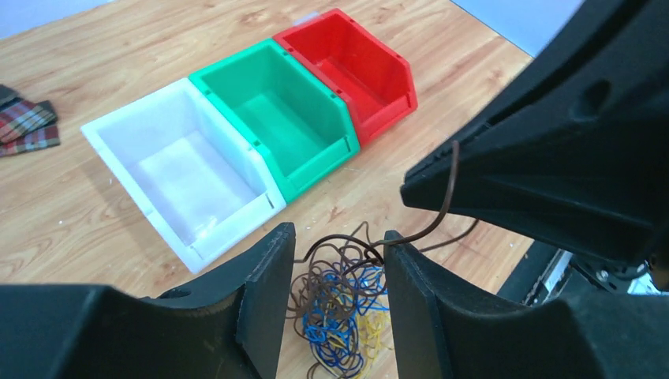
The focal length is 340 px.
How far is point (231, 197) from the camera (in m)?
0.409
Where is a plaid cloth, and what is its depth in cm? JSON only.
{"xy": [24, 116], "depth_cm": 40.5}
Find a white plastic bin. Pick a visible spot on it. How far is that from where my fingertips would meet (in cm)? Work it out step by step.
Where the fingertips would meet: pixel (338, 235), depth ≈ 14.9 cm
White plastic bin: pixel (188, 169), depth ≈ 41.7 cm
Ahead = object depth - fingertip depth = 41.7 - 14.9 = 26.8 cm
Right of the fingertips ≈ -18.6 cm
Down from the fingertips ≈ -4.8 cm
Total distance = √(ahead² + right² + down²) = √(26.8² + (-18.6)² + (-4.8)²) = 33.0 cm
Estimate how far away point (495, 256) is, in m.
0.426
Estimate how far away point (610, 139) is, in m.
0.084
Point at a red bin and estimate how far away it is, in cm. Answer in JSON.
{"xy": [354, 63], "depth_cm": 51.5}
